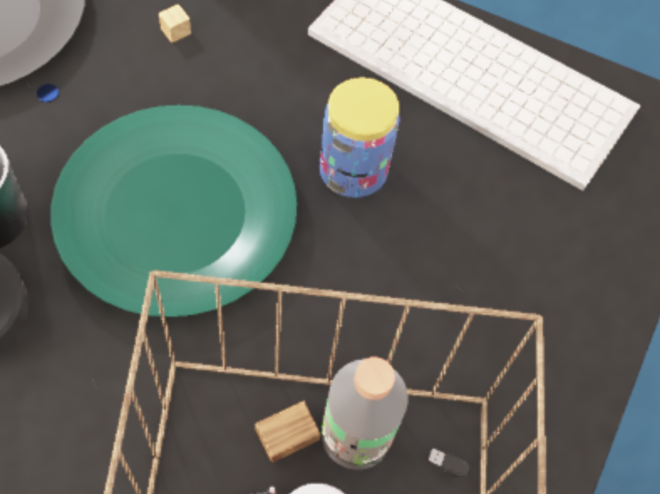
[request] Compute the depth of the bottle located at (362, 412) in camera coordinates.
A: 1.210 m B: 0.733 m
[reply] B
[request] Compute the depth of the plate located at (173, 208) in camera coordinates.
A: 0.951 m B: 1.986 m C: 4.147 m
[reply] A
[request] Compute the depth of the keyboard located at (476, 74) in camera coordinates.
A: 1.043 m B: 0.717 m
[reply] A
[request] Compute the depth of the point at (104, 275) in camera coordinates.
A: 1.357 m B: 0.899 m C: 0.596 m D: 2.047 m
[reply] B
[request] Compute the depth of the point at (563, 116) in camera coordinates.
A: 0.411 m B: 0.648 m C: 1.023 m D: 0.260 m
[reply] C
